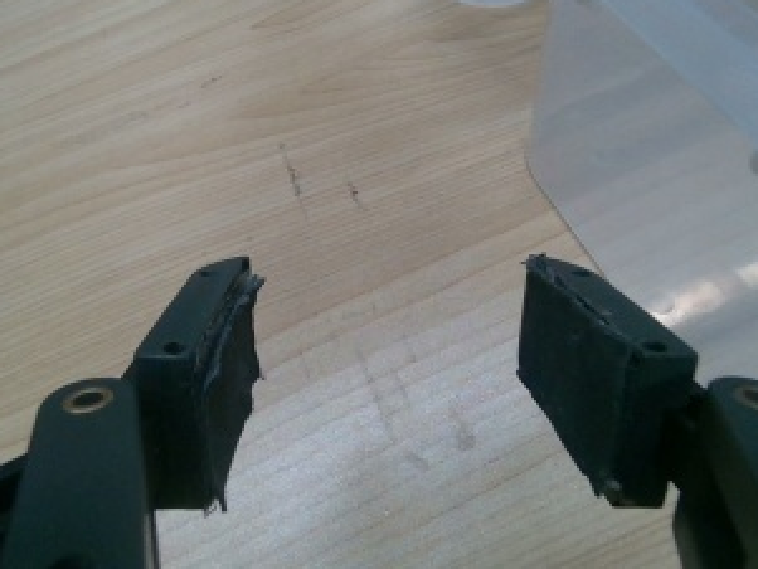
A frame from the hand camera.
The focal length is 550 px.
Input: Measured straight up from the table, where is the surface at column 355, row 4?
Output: 0 inches
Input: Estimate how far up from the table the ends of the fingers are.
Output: 3 inches
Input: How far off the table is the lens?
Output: 7 inches
